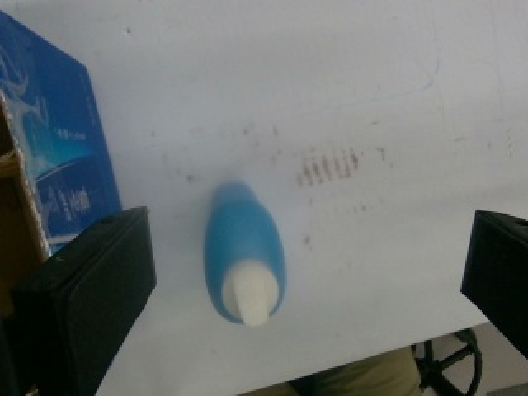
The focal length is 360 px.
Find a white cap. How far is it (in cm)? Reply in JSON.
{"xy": [251, 289], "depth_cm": 20.1}
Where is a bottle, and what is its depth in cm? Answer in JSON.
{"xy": [245, 254], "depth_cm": 22.3}
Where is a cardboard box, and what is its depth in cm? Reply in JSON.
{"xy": [18, 226], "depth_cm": 34.0}
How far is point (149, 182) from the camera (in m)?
0.37
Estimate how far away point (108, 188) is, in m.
0.34
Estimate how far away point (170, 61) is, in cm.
36.0
